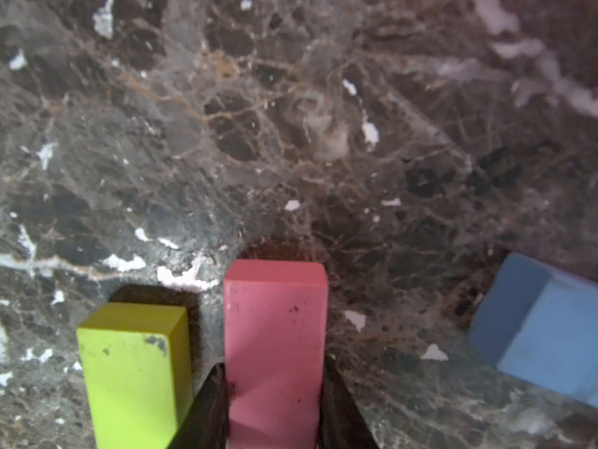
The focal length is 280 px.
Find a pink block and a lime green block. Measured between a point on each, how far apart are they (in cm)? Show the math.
Pink block: at (274, 291), depth ~ 7.4 cm
Lime green block: at (132, 336), depth ~ 8.2 cm
Difference in the image plane ~ 4.5 cm
Depth difference = 8.2 - 7.4 = 0.8 cm
Total distance = sqrt(difference in the image plane**2 + depth difference**2) = sqrt(4.5**2 + 0.8**2) = 4.6 cm
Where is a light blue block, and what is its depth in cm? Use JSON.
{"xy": [559, 331], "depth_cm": 7.0}
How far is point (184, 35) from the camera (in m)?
0.075
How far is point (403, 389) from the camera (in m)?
0.094
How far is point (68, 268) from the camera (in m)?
0.095
